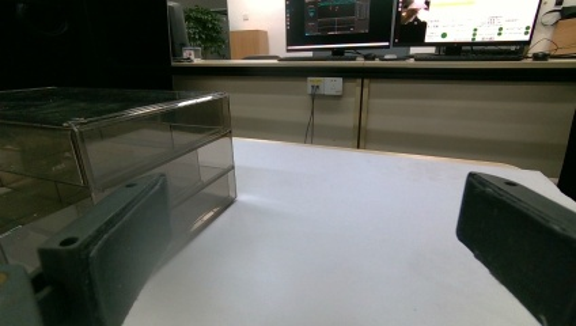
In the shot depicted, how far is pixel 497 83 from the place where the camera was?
1.13 metres

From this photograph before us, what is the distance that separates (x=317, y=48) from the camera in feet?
5.01

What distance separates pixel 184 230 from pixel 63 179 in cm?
10.9

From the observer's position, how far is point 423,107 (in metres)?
1.25

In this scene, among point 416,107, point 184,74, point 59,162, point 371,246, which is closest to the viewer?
point 59,162

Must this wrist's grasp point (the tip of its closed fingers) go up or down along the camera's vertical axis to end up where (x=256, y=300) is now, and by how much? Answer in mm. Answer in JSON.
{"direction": "down", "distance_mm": 95}

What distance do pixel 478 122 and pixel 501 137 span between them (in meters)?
0.11

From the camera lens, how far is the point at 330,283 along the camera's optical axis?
23.2 centimetres

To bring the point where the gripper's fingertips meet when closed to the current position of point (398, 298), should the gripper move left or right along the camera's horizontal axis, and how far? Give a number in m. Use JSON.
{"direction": "right", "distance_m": 0.073}

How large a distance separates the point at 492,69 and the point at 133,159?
1.32 meters

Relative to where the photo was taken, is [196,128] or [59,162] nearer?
[59,162]

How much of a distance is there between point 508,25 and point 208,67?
1376 millimetres

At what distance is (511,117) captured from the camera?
3.764ft

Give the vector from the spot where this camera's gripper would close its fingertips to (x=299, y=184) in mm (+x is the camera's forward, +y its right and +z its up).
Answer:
(298, 8, -23)

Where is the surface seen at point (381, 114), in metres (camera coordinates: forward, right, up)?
(1.316, 0.417, 0.214)

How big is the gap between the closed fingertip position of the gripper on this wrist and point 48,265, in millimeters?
80

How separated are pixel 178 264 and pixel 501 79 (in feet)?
4.35

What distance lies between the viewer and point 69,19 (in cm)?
102.2

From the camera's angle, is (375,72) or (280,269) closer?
(280,269)

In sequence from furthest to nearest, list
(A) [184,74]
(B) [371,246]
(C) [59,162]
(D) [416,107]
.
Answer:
(A) [184,74]
(D) [416,107]
(B) [371,246]
(C) [59,162]

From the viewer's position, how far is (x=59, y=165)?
20.7cm

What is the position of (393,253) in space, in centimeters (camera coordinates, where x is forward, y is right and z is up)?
(26.6, 9.5, -8.2)

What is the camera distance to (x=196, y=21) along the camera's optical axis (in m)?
2.18

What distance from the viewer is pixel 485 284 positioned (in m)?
0.23

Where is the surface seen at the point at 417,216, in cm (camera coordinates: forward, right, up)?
(32.6, 14.4, -6.0)

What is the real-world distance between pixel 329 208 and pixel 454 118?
1.11 meters

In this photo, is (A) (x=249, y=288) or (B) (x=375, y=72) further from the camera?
(B) (x=375, y=72)
